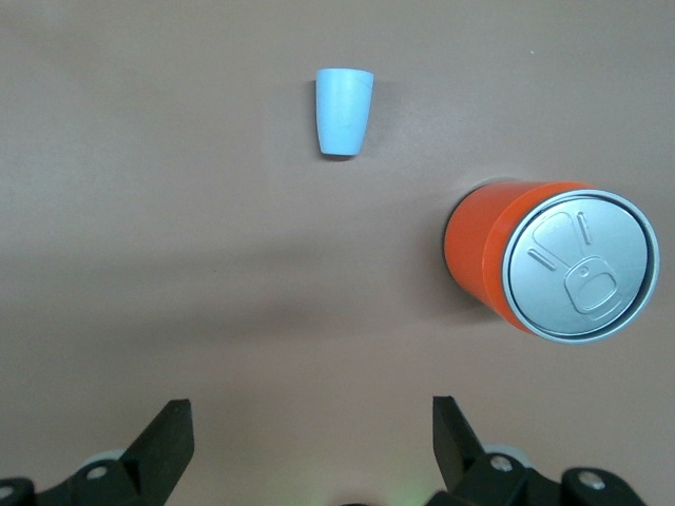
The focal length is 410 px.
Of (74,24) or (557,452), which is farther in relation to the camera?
(557,452)

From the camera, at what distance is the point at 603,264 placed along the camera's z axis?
42.3cm

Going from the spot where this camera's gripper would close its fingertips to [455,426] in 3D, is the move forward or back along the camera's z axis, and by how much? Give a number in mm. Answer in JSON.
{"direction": "back", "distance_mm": 37}

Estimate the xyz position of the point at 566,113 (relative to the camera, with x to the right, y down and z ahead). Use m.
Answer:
(0.333, -0.208, 0.594)

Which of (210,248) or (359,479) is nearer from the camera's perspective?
(210,248)

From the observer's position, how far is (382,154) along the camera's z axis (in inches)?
23.69

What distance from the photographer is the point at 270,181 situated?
1.988ft

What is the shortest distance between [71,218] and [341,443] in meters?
0.557

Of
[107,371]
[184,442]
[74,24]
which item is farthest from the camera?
[107,371]

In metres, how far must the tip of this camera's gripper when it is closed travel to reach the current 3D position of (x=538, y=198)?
0.362

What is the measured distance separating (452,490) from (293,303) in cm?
56.2

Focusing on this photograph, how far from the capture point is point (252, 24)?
22.30 inches

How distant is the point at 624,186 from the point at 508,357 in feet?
1.045

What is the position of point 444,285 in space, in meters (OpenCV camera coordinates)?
(0.163, 0.048, 0.638)

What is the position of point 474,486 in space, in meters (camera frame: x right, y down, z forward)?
(0.032, 0.056, 0.097)

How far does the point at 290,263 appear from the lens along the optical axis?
62.8 centimetres

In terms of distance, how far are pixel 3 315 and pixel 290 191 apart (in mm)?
494

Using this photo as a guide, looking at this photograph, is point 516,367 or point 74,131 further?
point 516,367

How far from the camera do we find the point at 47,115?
1.914 feet

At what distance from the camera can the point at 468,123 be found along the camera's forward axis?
1.952 ft

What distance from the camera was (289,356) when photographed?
2.153 ft

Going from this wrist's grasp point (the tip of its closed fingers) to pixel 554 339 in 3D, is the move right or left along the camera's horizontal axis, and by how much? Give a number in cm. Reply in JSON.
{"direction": "right", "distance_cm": 24.2}

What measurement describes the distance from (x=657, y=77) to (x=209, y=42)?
646mm

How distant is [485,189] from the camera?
565mm

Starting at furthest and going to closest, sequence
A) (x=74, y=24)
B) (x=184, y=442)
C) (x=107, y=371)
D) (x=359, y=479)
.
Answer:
(x=359, y=479) > (x=107, y=371) > (x=74, y=24) > (x=184, y=442)

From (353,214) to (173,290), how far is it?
30.4 centimetres

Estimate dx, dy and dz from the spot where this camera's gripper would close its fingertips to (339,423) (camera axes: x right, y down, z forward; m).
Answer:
(0.009, 0.222, 0.515)
